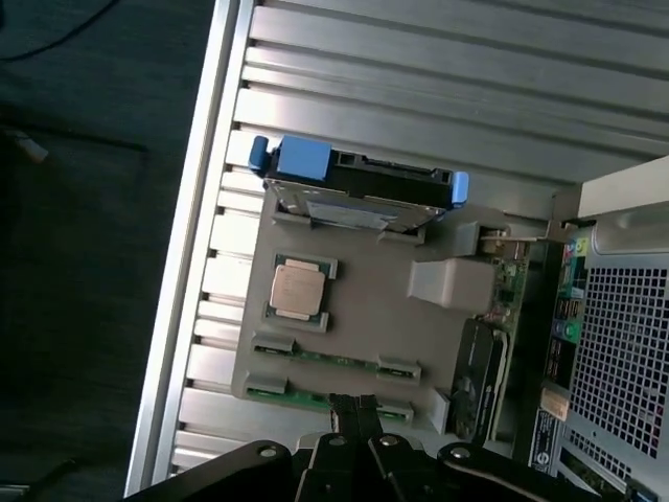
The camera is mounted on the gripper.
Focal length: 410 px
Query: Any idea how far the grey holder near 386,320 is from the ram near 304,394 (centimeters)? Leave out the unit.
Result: 9.6
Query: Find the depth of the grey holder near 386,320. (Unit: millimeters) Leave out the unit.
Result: 367
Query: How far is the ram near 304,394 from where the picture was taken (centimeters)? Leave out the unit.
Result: 35.7
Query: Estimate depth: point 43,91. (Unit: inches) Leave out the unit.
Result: 49.0
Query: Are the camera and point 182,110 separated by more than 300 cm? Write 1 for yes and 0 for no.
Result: 0
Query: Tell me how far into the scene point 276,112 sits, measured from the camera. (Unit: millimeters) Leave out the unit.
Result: 380
